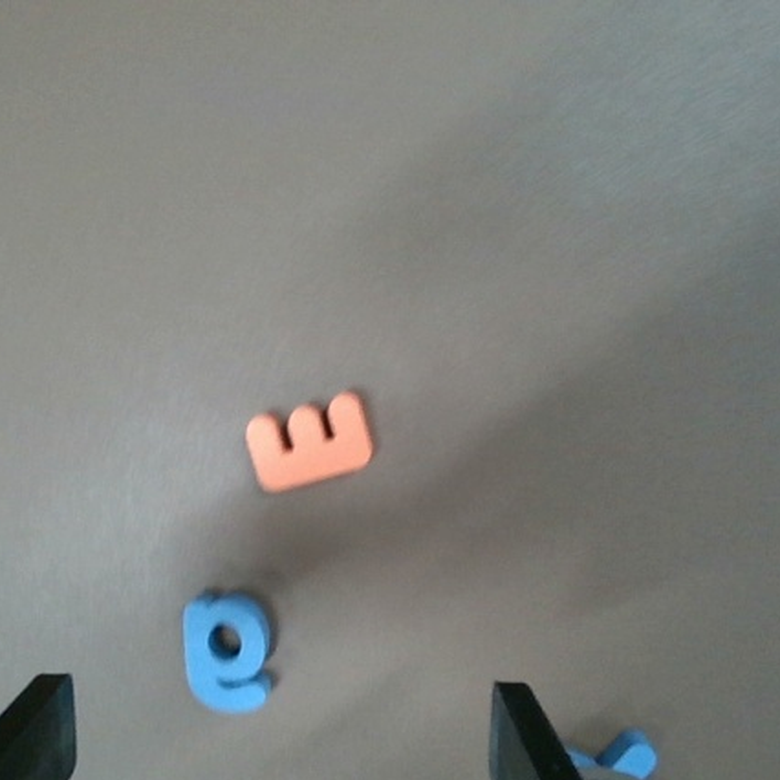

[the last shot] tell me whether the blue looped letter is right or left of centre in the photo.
left
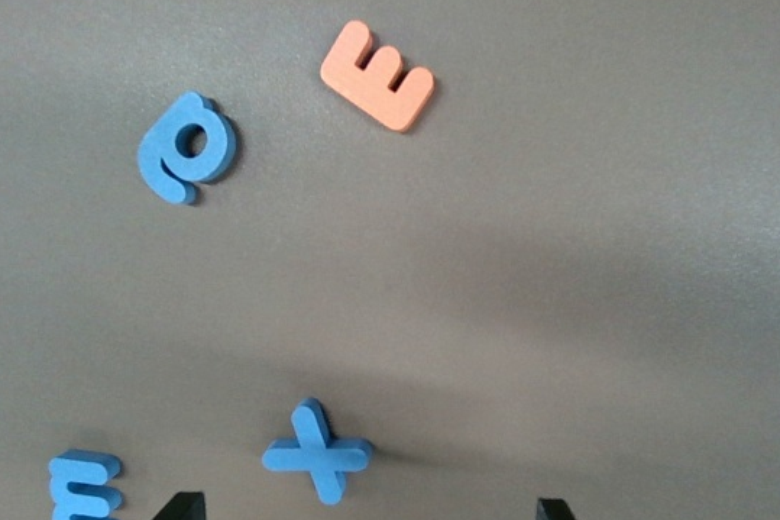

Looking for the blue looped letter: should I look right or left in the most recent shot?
left
